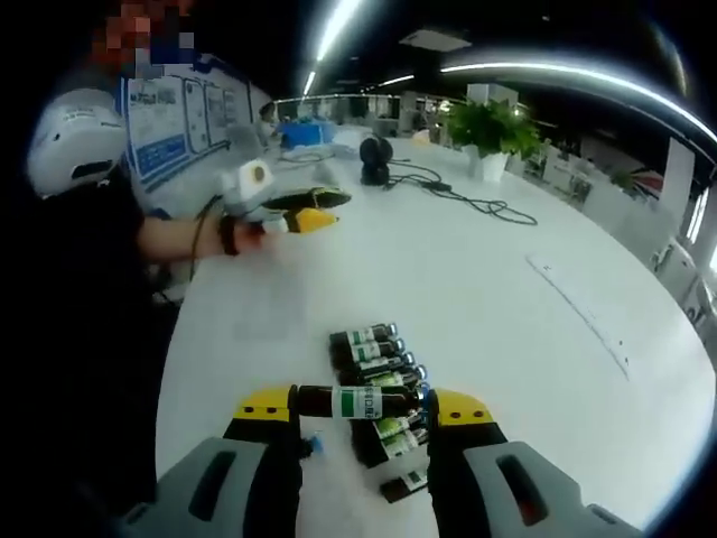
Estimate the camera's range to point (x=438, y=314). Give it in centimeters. It's 27.4 centimeters away.
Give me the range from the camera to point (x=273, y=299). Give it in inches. That's 11.3 inches.
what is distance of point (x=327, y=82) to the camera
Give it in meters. Approximately 4.281 meters.
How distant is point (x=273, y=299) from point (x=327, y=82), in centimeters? 629.9 centimeters
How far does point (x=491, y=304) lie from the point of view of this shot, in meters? That's 0.286 meters.
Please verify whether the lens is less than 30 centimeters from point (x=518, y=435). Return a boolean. true
